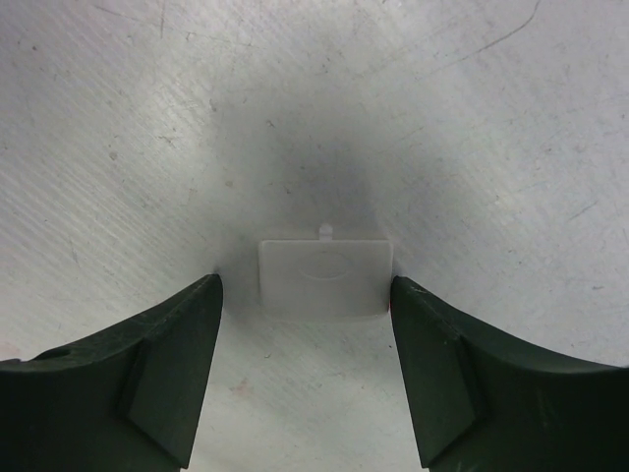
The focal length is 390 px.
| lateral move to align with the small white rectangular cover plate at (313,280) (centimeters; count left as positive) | -0.3 |
